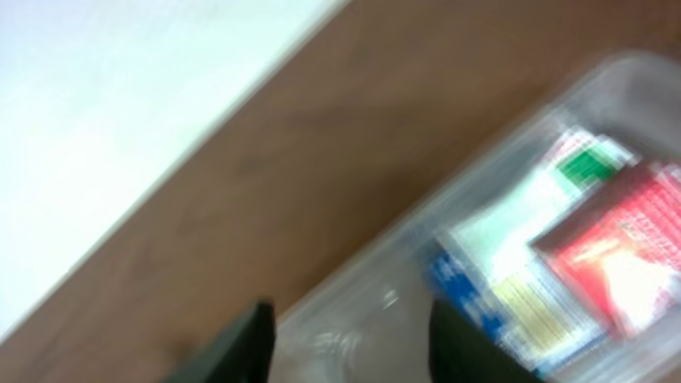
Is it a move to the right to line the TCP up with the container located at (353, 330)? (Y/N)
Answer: Y
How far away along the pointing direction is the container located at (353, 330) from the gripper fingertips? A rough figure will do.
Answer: 6 in
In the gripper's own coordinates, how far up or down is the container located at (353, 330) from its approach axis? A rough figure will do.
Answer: 7 in down
